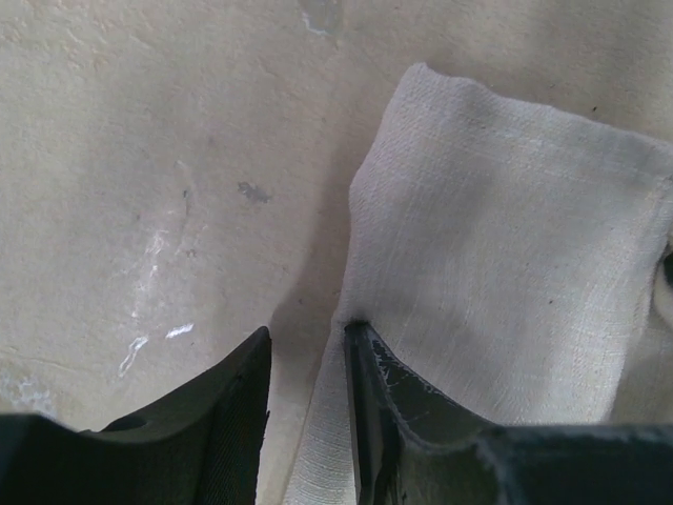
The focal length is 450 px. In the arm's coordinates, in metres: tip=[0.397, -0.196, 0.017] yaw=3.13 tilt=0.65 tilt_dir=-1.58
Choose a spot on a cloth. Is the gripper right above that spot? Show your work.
Cloth: pixel (521, 204)
Going straight down, the gripper lands at: (317, 327)
Offset right in the image ≈ 0.065 m
Offset up in the image ≈ 0.042 m
Image right, in the arm's axes = (cos(yaw), sin(yaw)) = (cos(3.13), sin(3.13)) = (-1.000, 0.012)
Image up, in the arm's axes = (-sin(yaw), cos(yaw)) = (-0.012, -1.000)
Move = offset right * image right + offset up * image up = 0.065 * (-1.000, 0.012) + 0.042 * (-0.012, -1.000) = (-0.066, -0.041) m
Goal = tip + move = (0.397, -0.196) + (-0.066, -0.041) = (0.331, -0.237) m
Length of the move = sqrt((-0.066)^2 + (-0.041)^2) = 0.078 m
Lined up (within 0.02 m)? 0.078 >= 0.02, so no
